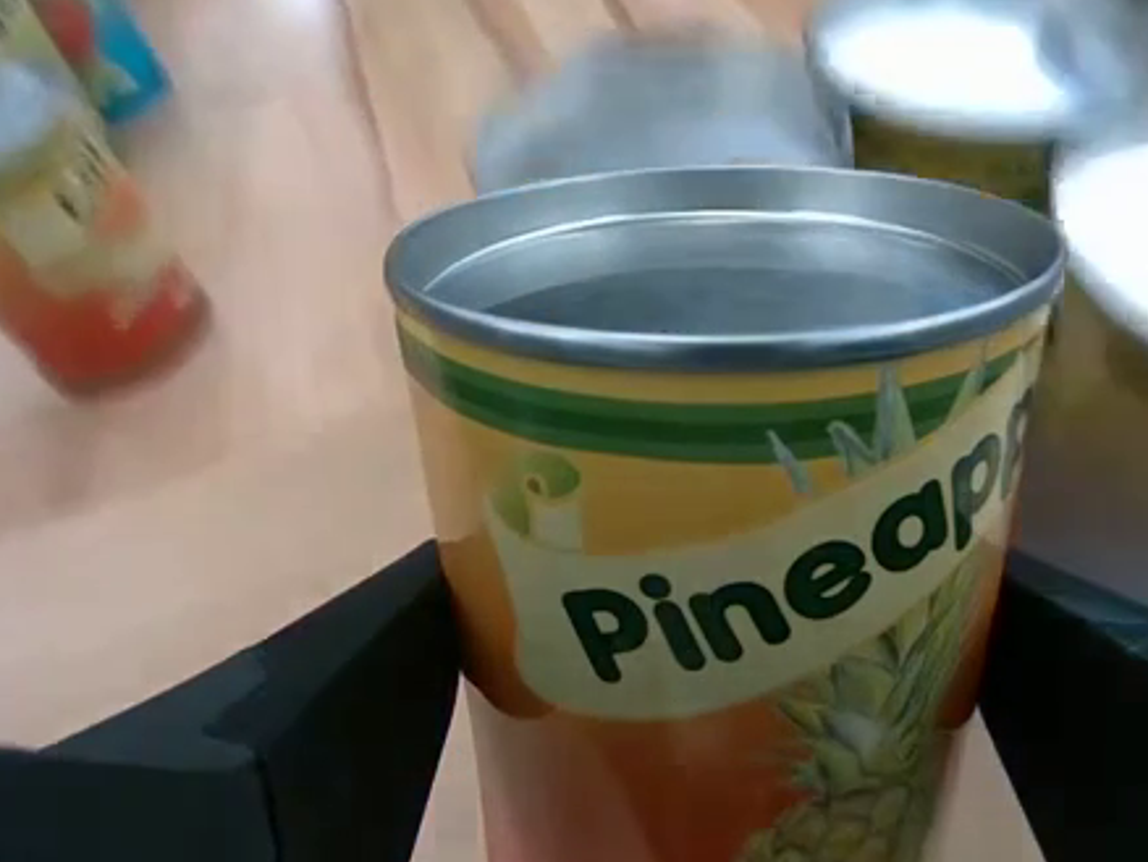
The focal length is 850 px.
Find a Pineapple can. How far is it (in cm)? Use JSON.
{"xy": [722, 525], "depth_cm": 6.7}
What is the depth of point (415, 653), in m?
0.08
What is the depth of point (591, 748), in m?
0.08
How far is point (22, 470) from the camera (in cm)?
29.8
